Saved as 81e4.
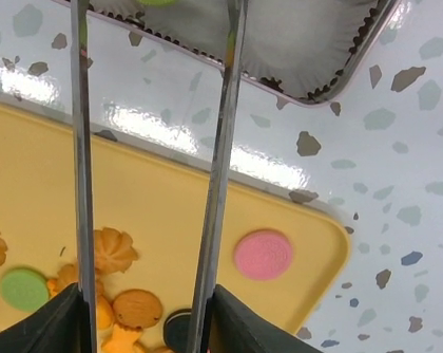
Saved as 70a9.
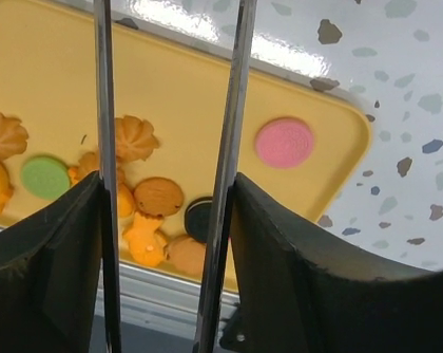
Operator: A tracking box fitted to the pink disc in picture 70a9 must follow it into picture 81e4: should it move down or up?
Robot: down
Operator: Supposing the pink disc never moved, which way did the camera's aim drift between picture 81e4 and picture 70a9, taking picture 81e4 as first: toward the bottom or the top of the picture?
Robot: the bottom
